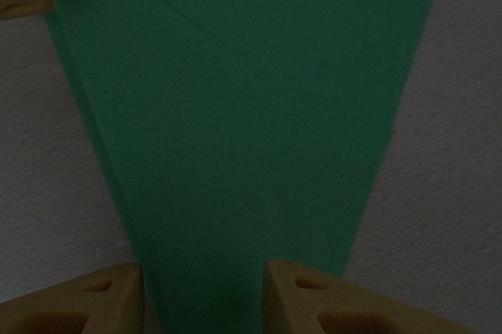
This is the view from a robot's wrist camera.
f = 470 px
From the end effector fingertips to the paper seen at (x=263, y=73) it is 2.0 in.
